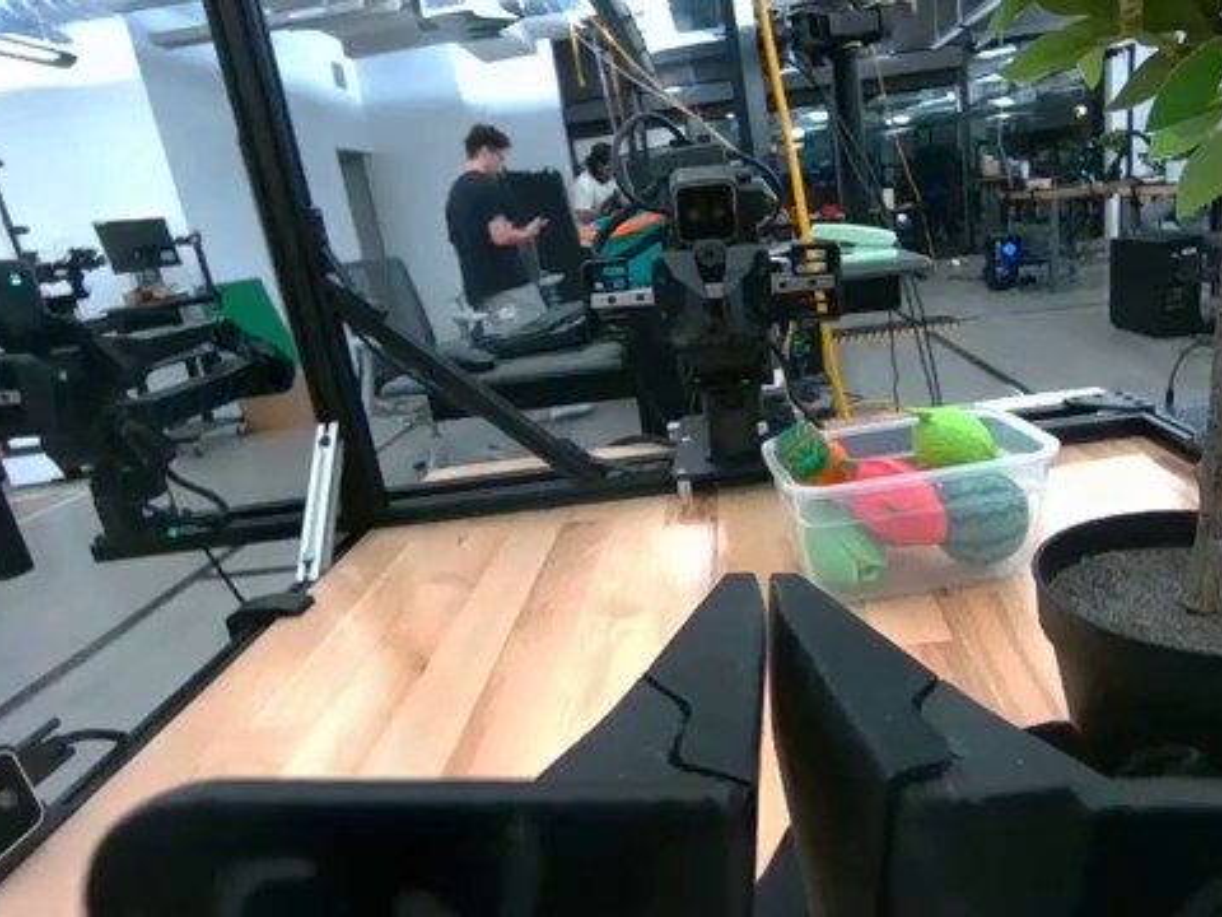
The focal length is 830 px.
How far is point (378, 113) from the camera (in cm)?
458.7
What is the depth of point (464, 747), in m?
0.430
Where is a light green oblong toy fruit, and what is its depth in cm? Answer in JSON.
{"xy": [950, 436], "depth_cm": 54.4}
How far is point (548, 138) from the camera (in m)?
4.692
